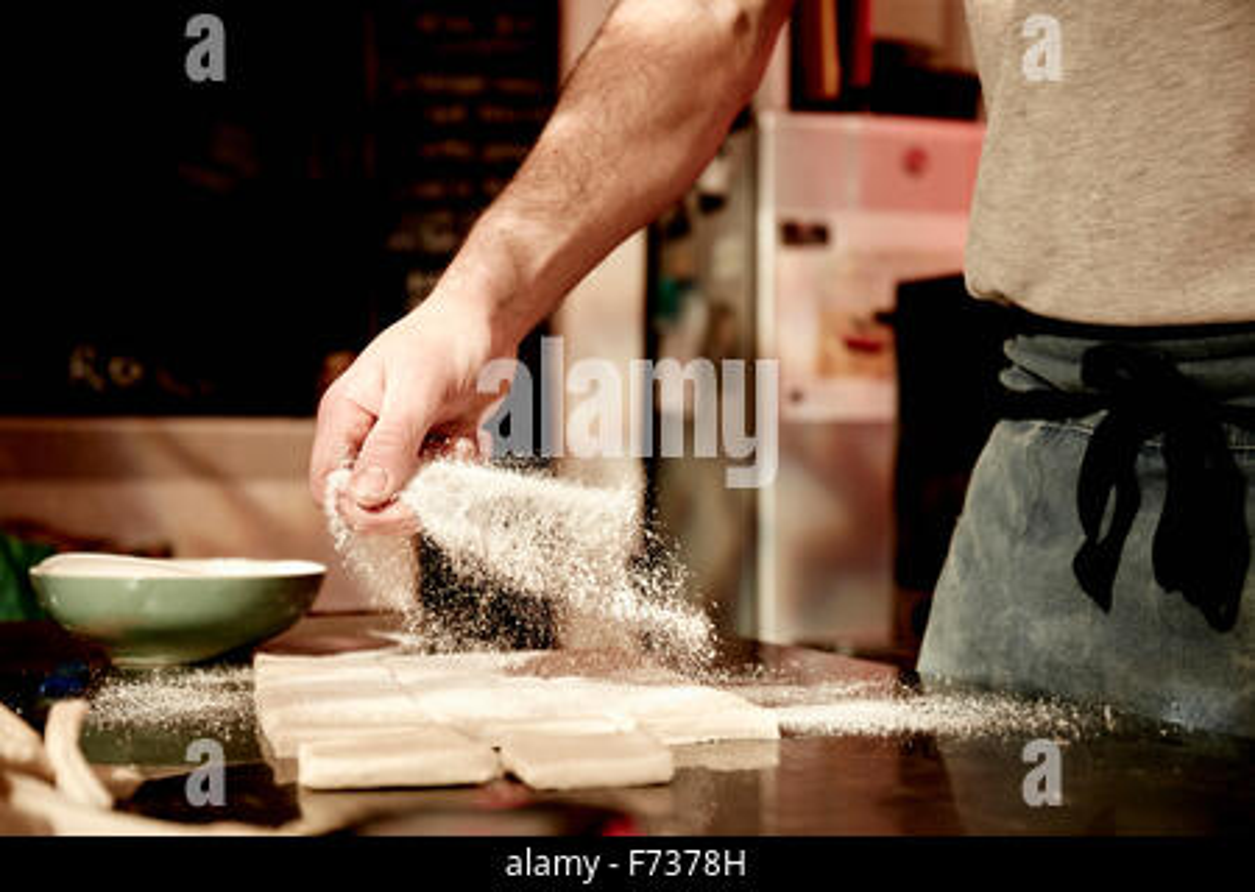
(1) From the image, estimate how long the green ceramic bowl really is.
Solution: About 154 mm.
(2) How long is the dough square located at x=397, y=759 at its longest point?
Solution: About 85 mm.
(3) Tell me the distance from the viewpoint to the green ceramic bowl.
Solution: About 1171 mm.
